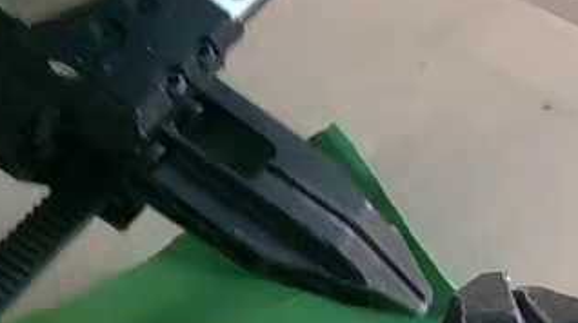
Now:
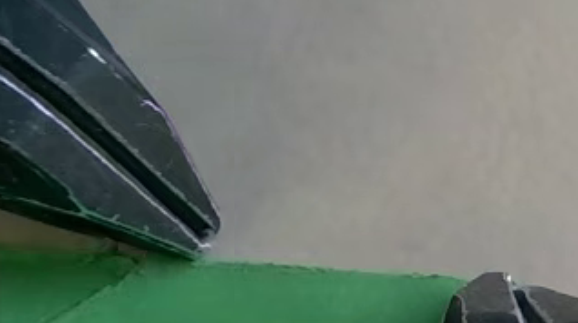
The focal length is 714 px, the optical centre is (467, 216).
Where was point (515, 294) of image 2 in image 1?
on the gripper
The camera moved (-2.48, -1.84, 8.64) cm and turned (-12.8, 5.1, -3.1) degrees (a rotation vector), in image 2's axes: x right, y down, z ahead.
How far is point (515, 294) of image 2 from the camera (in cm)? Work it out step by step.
Match in image 1: it moves with the camera, so can't triangulate
Estimated depth ≈ 8.9 cm
